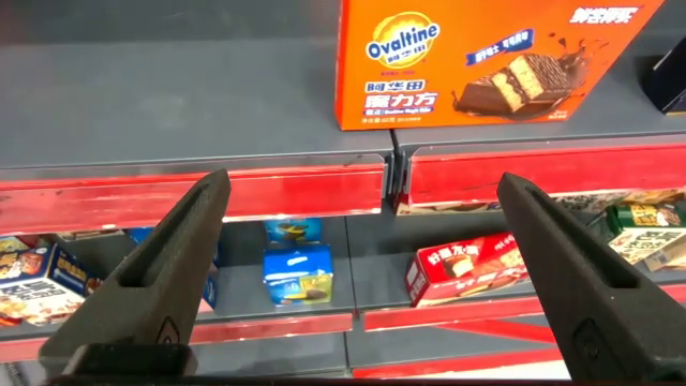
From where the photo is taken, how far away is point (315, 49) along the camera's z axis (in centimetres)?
31.5

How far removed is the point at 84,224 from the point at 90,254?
47.8 cm

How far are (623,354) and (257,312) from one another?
0.61 m

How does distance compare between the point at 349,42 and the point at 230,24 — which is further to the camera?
the point at 230,24

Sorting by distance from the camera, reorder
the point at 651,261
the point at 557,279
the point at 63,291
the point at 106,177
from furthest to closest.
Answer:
the point at 651,261, the point at 63,291, the point at 106,177, the point at 557,279

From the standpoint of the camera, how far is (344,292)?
0.65 metres

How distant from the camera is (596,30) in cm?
20.6

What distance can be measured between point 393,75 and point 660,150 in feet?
0.72

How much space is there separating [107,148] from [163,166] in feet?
0.15

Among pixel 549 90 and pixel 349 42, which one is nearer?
pixel 349 42

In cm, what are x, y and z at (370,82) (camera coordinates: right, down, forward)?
(1.8, -7.0, 22.5)

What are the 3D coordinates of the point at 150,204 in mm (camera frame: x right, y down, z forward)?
(-135, 9, 247)

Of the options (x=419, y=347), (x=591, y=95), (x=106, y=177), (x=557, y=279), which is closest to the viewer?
(x=557, y=279)

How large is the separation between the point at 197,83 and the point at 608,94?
13.49 inches

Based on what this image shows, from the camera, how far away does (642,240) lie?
1.884 ft

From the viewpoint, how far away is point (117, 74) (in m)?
0.29

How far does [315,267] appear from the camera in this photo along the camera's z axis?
52.5cm

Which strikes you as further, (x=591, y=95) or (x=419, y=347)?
(x=419, y=347)

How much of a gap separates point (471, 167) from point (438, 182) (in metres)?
0.03

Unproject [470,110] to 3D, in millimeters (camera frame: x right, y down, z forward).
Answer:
(93, -58, 253)

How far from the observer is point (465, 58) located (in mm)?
216

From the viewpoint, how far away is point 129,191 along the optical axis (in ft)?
0.78

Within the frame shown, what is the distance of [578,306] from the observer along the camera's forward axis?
0.09 metres
